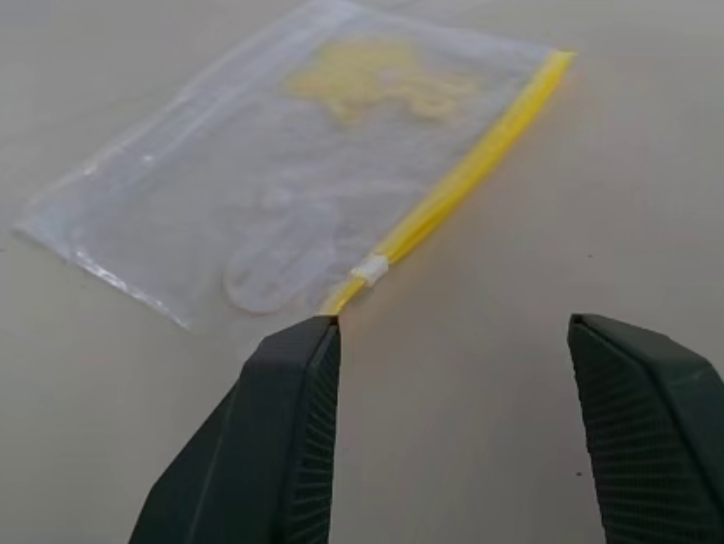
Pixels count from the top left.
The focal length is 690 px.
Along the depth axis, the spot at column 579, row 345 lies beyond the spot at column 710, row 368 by 24 millimeters.
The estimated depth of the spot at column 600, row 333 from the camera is 89 millimeters.
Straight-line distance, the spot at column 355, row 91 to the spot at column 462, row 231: 94 millimeters.
